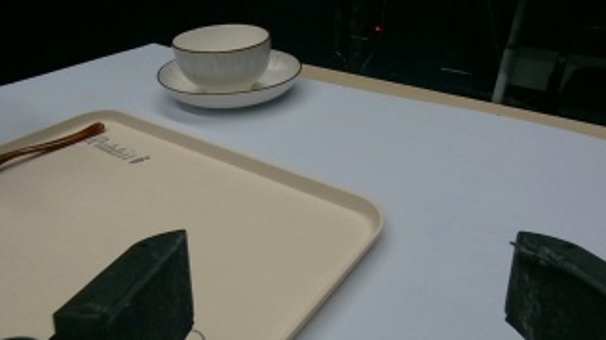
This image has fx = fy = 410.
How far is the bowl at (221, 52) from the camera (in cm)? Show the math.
Actual span ≈ 10.4 cm
Opposite edges: (175, 58), (268, 58)
Span in pixels = 268 - 175 = 93 px
Distance from the camera = focal length * actual span / span in pixels = 410 * 10.4 / 93 = 45.8 cm
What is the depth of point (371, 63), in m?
1.968
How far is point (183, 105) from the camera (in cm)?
51.1
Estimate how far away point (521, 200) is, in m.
0.341
